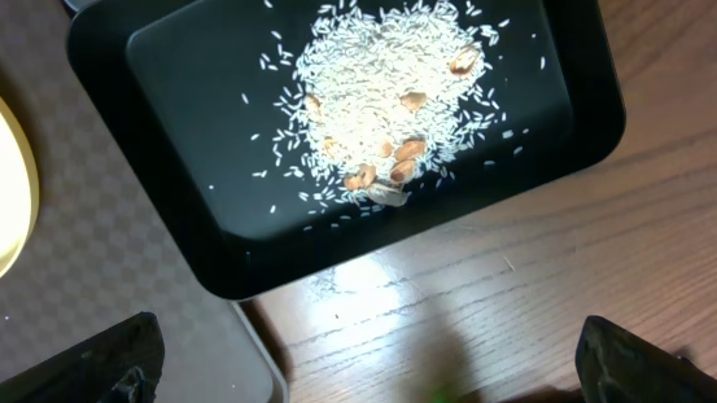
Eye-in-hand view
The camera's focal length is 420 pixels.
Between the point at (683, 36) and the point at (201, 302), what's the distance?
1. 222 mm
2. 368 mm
2. 368 mm
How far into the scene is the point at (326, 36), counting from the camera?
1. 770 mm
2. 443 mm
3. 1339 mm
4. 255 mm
4. 255 mm
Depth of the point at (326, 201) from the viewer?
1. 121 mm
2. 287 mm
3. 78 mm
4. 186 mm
2. 287 mm
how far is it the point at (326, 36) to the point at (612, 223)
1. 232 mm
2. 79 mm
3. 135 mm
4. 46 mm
1. 232 mm
